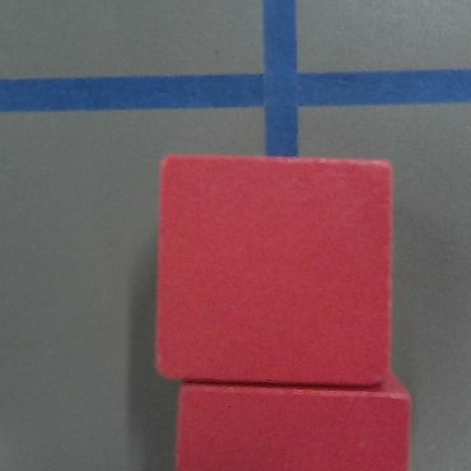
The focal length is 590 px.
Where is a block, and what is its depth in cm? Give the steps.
Pixel: (274, 288)
Endpoints: (160, 267), (390, 273)
Size in the image = √((390 - 160)² + (273 - 267)²) = 230 px
Real size ≈ 5.1 cm
Depth = focal length · real size / size in the image = 590 · 5.1 / 230 = 13.1 cm
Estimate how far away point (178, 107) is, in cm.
18.1
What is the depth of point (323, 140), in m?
0.18
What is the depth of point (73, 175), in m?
0.18
